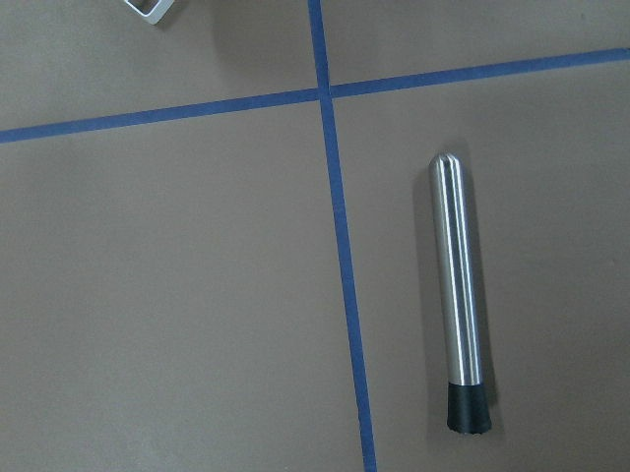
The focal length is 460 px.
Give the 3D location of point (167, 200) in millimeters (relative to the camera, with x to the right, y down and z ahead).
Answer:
(-118, -31, 367)

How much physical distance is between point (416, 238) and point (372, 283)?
0.164 ft

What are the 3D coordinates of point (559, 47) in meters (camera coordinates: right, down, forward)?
(0.189, -0.148, 0.353)

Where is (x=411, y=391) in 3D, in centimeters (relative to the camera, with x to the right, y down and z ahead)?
(7.7, 12.2, 36.4)

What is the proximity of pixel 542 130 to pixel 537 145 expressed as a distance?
0.039 feet

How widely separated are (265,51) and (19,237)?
0.820ft

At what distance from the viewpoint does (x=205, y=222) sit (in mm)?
366

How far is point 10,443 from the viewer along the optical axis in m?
0.377

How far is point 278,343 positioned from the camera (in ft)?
1.204

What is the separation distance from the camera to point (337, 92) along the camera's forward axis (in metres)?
0.360

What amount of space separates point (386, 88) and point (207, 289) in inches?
8.41

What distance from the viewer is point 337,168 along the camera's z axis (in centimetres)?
36.1

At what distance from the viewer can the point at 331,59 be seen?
1.178ft

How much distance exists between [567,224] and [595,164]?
5.1 cm

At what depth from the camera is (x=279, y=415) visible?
36.9cm

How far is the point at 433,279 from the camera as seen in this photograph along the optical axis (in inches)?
14.20

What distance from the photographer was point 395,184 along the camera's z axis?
14.17 inches

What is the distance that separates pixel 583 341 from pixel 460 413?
0.114 meters
